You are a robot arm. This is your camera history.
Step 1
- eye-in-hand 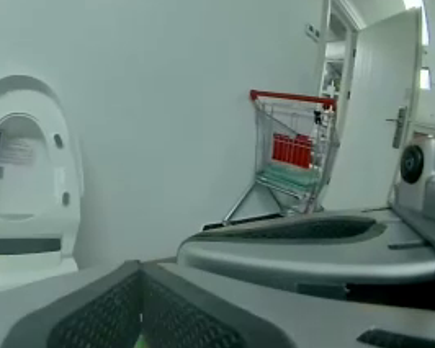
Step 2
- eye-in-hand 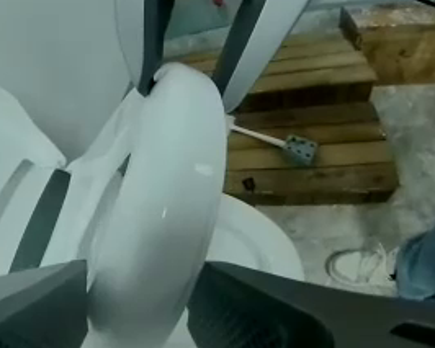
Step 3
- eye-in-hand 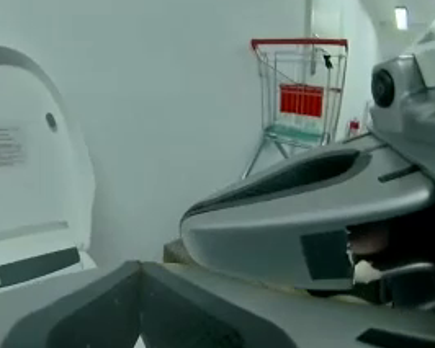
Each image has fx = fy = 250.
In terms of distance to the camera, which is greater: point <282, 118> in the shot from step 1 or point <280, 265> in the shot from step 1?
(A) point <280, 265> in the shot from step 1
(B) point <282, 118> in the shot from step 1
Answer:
(B) point <282, 118> in the shot from step 1
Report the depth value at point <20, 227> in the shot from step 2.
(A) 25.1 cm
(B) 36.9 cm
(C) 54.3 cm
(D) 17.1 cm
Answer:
(B) 36.9 cm
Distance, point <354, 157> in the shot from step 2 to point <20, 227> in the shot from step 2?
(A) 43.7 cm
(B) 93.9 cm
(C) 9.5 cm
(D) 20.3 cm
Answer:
(B) 93.9 cm
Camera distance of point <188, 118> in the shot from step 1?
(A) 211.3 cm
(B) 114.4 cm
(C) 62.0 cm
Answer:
(B) 114.4 cm
